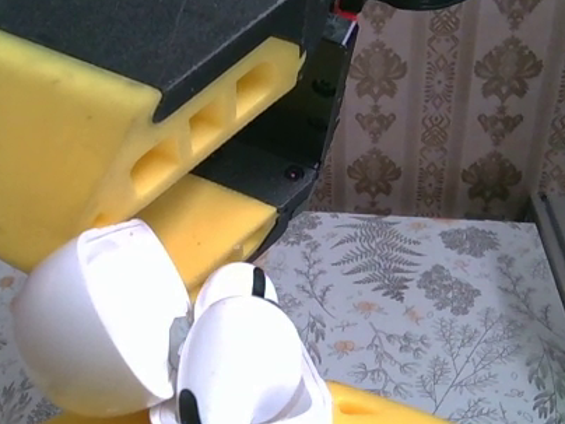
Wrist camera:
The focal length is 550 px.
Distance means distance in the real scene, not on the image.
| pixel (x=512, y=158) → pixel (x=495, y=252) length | 13.6 cm |
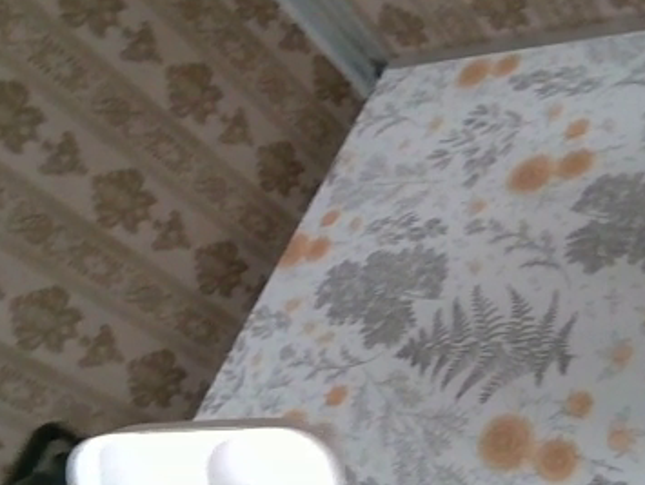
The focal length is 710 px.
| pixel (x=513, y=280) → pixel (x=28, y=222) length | 45.4 cm |
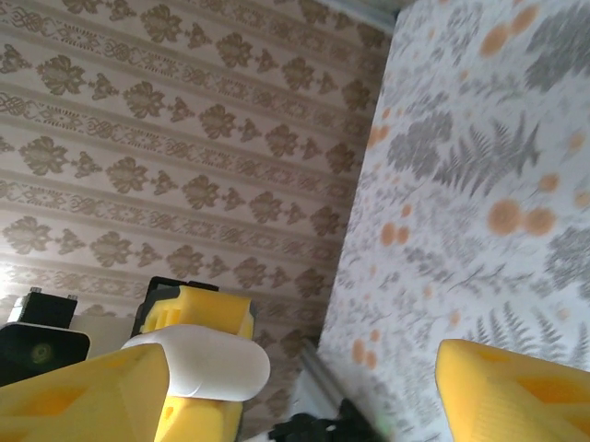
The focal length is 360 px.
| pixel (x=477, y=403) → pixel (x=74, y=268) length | 73.2 cm |
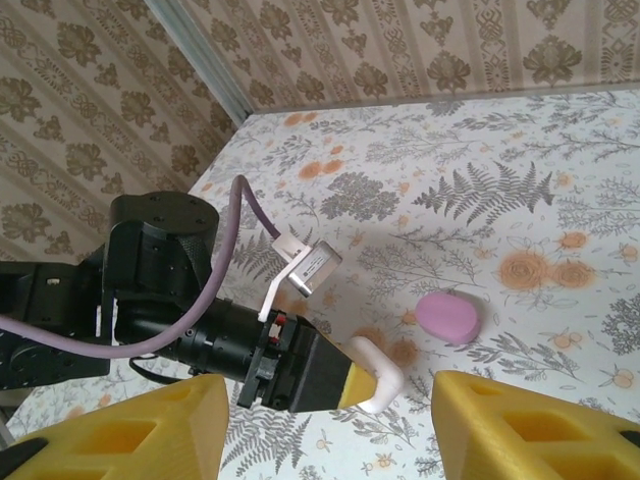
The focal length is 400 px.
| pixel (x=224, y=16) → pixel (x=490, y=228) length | 62.9 cm |
